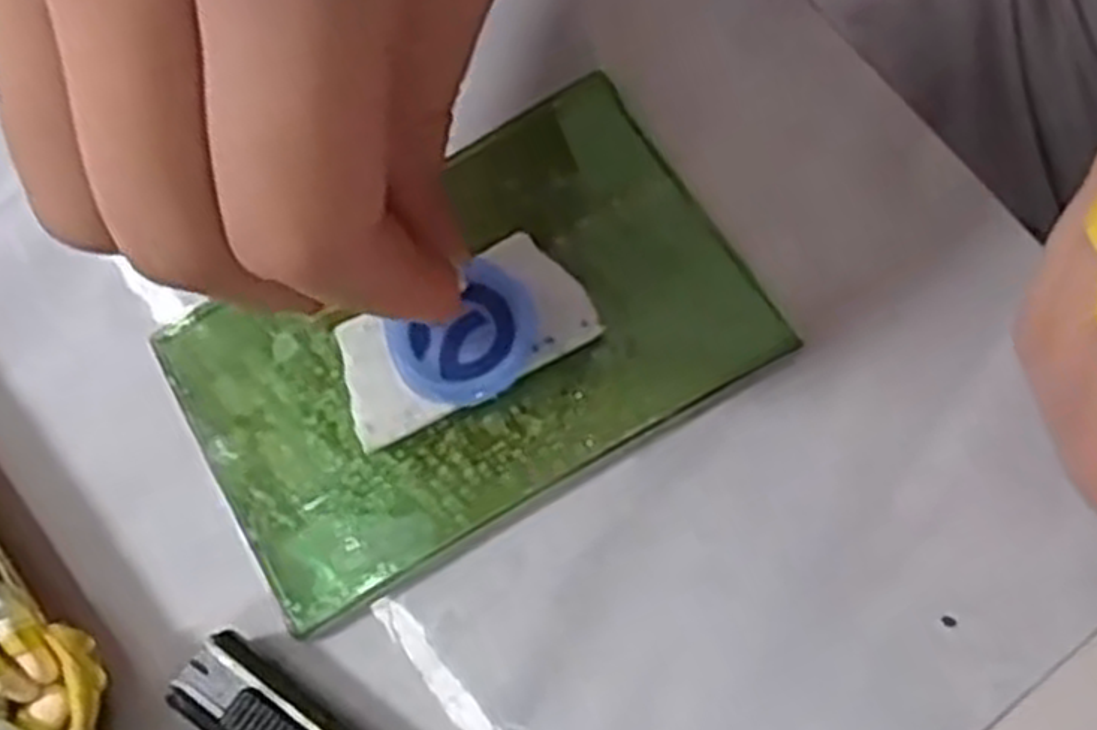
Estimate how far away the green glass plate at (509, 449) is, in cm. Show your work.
Edge pixels: (226, 503), (710, 216)
Physical size ≈ 10.5 cm
Size in the image = sqrt((710 - 226)^2 + (503 - 216)^2) = 563 px
Focal length ≈ 1050 px
Depth = focal length * physical size / size in the image = 1050 * 10.5 / 563 = 19.6 cm
